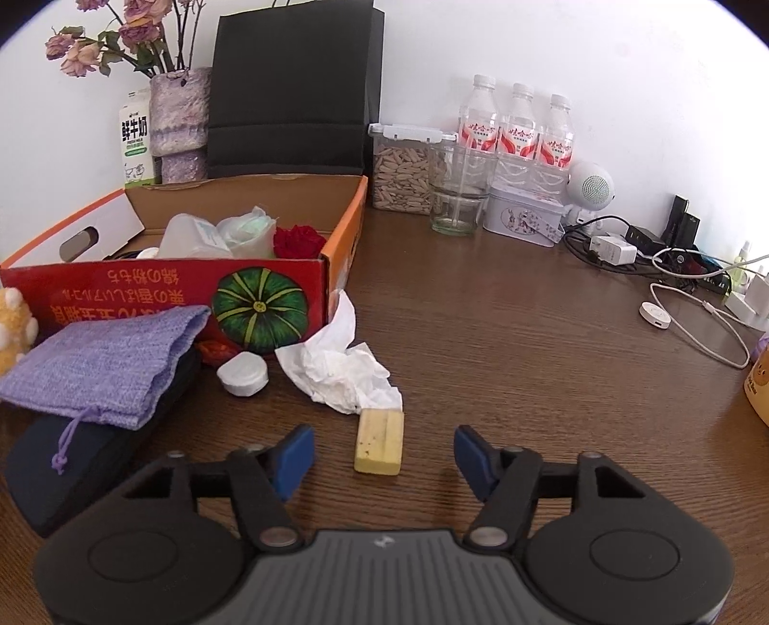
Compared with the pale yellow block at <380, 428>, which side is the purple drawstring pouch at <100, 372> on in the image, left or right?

left

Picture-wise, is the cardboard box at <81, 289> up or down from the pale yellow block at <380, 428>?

up

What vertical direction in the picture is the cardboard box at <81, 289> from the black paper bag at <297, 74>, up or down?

down

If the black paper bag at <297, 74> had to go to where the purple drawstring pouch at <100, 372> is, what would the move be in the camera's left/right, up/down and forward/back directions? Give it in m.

0.019 metres to the left, 0.381 metres down and 0.238 metres back

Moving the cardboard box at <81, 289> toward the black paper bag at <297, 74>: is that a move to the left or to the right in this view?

right

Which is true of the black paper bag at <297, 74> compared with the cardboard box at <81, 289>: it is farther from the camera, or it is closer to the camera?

farther

